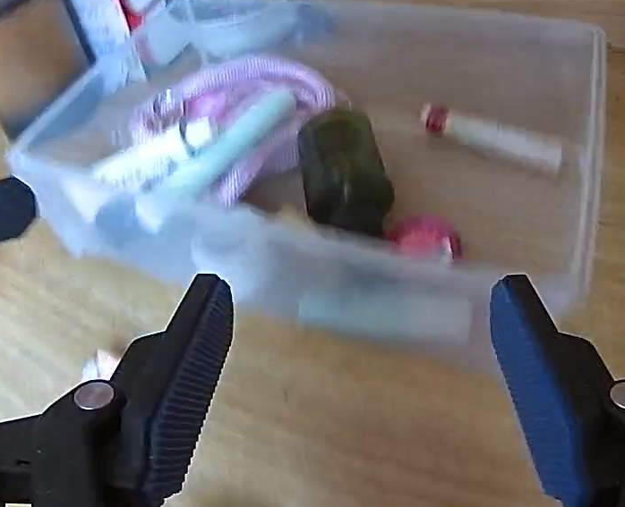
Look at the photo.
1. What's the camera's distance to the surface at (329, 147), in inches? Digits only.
9.9
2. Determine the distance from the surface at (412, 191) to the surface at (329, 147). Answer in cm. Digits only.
5.6
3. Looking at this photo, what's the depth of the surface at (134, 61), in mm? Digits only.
297
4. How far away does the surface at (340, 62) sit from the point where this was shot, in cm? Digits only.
31.0
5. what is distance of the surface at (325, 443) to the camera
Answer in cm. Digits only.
21.0
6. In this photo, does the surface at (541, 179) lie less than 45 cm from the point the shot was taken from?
Yes
